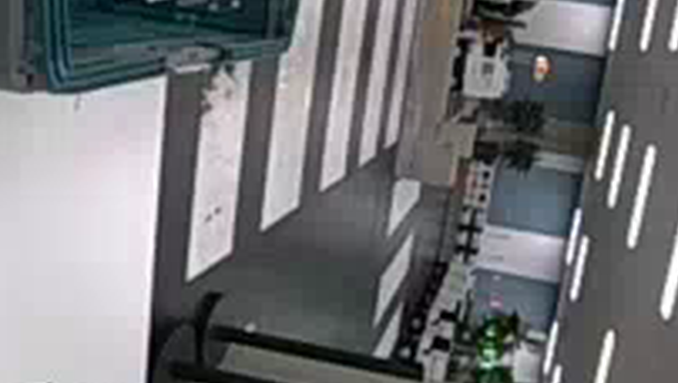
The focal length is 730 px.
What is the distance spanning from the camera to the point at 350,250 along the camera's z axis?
545.7cm

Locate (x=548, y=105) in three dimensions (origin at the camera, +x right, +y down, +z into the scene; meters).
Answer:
(3.672, -1.499, 12.398)

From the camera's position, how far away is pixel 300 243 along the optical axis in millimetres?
4128

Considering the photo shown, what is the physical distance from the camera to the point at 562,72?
1227.5 centimetres

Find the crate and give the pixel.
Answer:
[82,28]

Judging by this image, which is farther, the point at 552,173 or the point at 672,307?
the point at 552,173

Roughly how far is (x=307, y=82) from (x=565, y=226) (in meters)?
9.762

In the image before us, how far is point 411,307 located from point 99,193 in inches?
382.42

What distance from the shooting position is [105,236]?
662 millimetres

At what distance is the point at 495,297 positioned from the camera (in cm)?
1280.0

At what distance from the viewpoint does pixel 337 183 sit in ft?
15.305

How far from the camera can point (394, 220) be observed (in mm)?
7211

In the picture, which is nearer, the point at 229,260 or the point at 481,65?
the point at 229,260

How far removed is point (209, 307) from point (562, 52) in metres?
10.654

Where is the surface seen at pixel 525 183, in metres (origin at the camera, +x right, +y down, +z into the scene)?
(3.298, -0.152, 12.596)

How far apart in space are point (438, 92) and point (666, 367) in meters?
3.354

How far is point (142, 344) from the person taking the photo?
765mm

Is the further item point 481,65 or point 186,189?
point 481,65
